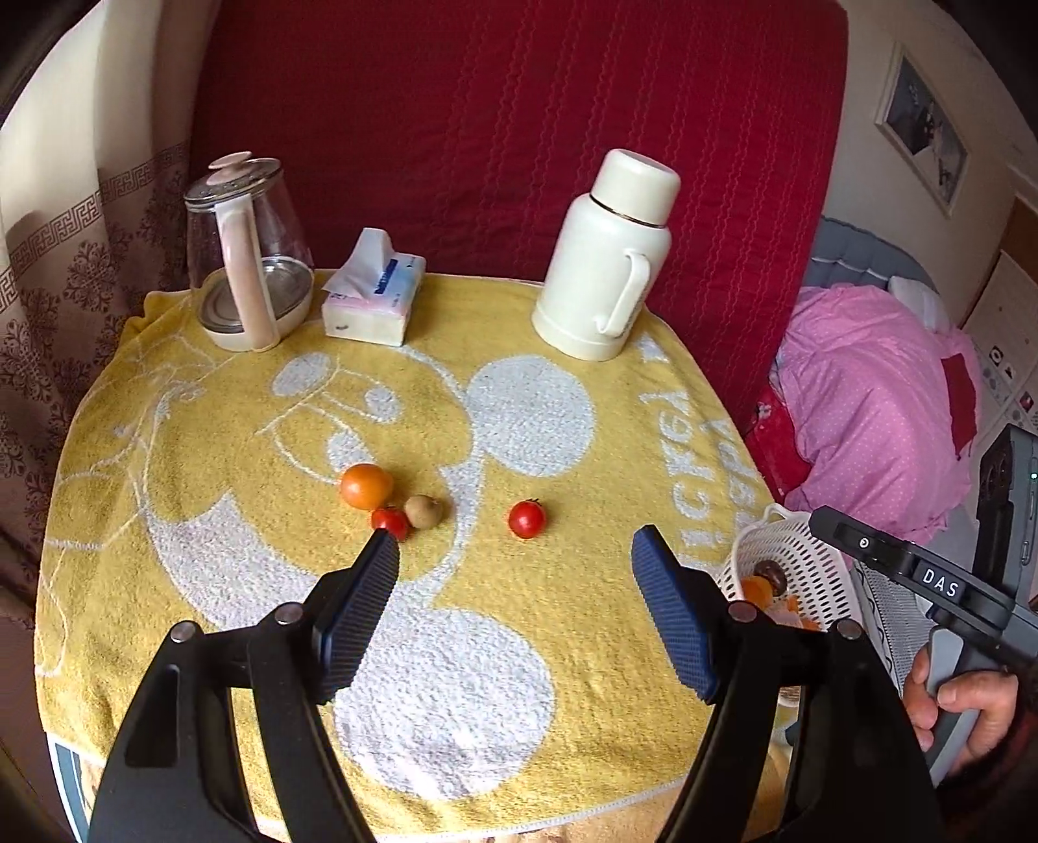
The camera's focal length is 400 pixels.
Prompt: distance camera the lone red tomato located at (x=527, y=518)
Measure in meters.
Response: Looks like 0.305 m.

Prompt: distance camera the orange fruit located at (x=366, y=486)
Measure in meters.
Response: Looks like 0.282 m.

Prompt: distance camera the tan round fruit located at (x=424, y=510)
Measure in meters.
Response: Looks like 0.291 m.

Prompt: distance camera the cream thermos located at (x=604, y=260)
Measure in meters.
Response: Looks like 0.383 m.

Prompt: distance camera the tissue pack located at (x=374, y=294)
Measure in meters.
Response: Looks like 0.394 m.

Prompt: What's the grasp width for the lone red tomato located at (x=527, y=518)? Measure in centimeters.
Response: Around 3.1 cm, I'd say.

